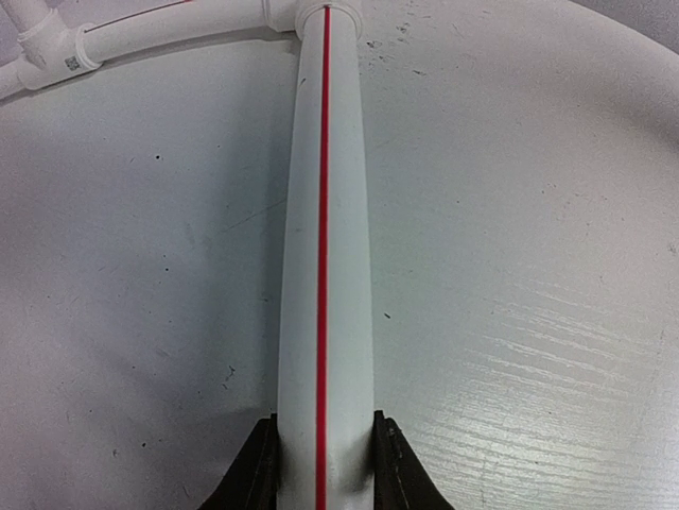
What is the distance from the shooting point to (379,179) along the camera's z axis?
0.134 meters

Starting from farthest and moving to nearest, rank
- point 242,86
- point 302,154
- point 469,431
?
1. point 242,86
2. point 302,154
3. point 469,431

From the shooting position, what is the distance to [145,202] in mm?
137

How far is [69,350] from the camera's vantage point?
112 mm

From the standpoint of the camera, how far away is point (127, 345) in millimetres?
112

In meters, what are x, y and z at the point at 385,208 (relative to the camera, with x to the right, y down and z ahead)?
(0.020, -0.014, 0.128)

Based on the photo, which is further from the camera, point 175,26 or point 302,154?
point 175,26

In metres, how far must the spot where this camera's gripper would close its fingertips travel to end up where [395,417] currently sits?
0.020

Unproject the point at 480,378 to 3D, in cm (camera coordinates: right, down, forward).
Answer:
(4.7, 4.1, 10.1)

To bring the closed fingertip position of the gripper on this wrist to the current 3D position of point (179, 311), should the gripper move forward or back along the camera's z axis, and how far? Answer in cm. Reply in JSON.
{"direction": "forward", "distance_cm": 2.3}

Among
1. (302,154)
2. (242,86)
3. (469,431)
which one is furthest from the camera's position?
(242,86)

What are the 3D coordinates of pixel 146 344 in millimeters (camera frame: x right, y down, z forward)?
(-64, 34, 112)

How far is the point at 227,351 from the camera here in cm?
11.0

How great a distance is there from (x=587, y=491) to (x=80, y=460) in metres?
0.177

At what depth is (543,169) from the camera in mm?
132

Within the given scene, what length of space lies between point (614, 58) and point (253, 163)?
0.246 meters

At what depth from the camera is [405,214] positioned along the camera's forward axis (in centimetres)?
12.7

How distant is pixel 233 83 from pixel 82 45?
121mm

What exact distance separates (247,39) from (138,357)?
0.573ft

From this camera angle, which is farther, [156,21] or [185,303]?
[156,21]

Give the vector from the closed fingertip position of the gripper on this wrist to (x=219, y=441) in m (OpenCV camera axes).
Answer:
(-0.035, 0.008, 0.004)

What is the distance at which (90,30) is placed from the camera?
167 millimetres

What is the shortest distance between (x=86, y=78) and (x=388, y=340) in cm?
24.6

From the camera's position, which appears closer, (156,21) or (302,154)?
(302,154)

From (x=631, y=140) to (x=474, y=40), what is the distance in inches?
4.09

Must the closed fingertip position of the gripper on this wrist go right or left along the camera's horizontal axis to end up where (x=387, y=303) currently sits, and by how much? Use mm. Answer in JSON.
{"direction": "right", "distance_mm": 18}

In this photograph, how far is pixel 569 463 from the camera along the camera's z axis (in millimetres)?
85
